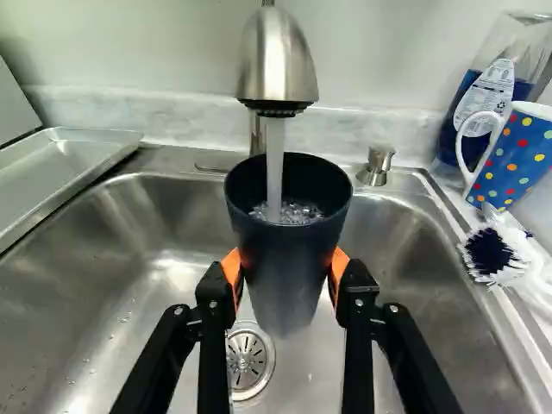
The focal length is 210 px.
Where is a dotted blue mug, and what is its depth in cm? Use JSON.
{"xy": [516, 159], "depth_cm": 26.8}
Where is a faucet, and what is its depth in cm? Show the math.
Pixel: (373, 174)
Endpoints: (369, 185), (380, 146)
Span in pixels = √((380 - 369)² + (185 - 146)²) = 41 px
Real span ≈ 6.6 cm
Distance = focal length × real span / span in pixels = 210 × 6.6 / 41 = 33.8 cm
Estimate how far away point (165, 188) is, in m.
0.373
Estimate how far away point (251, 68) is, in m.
0.117
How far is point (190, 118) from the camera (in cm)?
41.7
